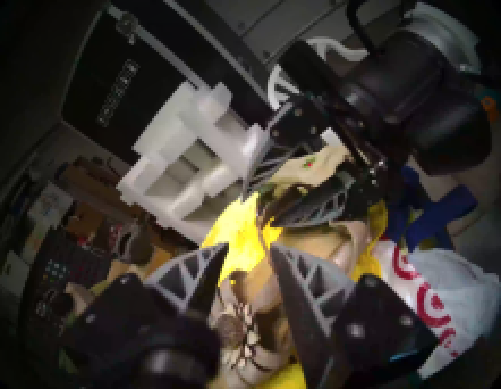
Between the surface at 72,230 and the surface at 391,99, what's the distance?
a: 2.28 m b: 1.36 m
a: 2.28 m
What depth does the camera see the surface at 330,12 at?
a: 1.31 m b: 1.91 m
b: 1.91 m
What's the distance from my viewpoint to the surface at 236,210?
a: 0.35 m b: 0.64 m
a: 0.35 m
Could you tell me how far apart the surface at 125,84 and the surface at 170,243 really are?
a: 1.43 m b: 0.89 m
a: 1.43 m
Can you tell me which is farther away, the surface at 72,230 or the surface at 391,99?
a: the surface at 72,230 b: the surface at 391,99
a: the surface at 72,230
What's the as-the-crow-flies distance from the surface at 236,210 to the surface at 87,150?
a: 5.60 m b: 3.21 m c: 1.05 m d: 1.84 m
b: 3.21 m
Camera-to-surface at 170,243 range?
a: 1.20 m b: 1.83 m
b: 1.83 m
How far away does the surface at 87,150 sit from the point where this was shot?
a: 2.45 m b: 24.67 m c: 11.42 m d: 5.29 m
a: 2.45 m
